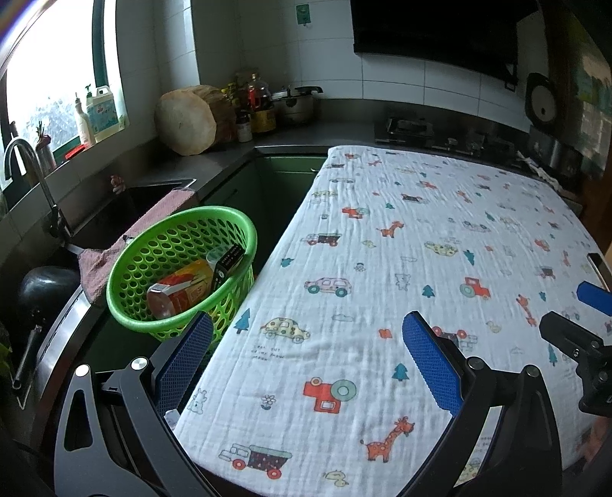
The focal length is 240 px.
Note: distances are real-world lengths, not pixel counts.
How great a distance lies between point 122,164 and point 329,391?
1048 millimetres

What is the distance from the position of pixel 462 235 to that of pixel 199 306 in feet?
1.267

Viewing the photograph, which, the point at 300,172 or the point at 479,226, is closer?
the point at 479,226

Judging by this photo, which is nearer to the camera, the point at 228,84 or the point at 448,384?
the point at 448,384

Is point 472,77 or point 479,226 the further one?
point 472,77

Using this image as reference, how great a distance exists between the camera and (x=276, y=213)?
3.233 ft

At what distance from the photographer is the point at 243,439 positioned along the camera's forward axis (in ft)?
0.472

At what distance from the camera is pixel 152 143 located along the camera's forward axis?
0.830 meters

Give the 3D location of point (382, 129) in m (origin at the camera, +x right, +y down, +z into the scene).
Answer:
(0.321, -0.505, 0.895)

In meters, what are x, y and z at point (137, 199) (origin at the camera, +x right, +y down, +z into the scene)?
(-0.640, -0.178, 0.702)

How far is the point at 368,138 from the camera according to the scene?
0.816m

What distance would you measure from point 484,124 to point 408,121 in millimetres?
550

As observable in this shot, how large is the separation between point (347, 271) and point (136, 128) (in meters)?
1.067

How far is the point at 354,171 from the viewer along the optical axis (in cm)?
52.1

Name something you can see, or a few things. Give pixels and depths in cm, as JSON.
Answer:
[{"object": "green basket", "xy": [126, 264], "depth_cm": 32.8}, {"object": "orange packet", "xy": [184, 290], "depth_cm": 33.3}, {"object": "black box", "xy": [228, 259], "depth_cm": 27.7}]

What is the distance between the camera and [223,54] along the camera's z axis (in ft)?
2.672

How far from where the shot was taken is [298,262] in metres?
0.307

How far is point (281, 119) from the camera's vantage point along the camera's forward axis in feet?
3.289
